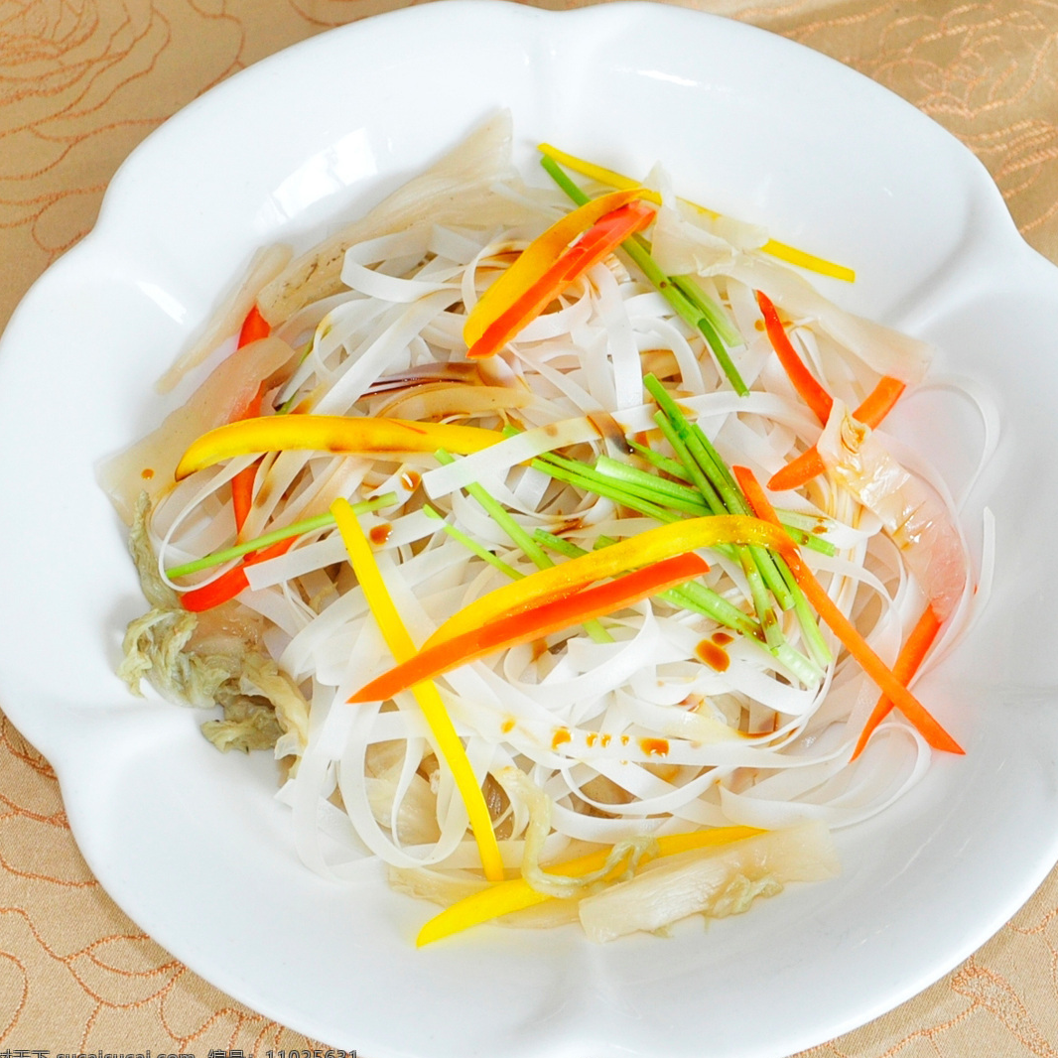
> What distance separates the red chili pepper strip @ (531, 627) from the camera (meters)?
About 0.305 meters from the camera.
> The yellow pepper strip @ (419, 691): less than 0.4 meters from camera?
yes
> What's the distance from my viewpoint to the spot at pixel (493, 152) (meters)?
The spot at pixel (493, 152) sits about 0.354 meters away.
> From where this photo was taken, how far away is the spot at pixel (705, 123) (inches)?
Roughly 14.1 inches from the viewpoint.
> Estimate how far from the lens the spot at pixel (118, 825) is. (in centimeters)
I'd say 29.6 centimeters.
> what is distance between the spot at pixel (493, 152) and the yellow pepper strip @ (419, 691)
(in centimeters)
13.2 centimeters
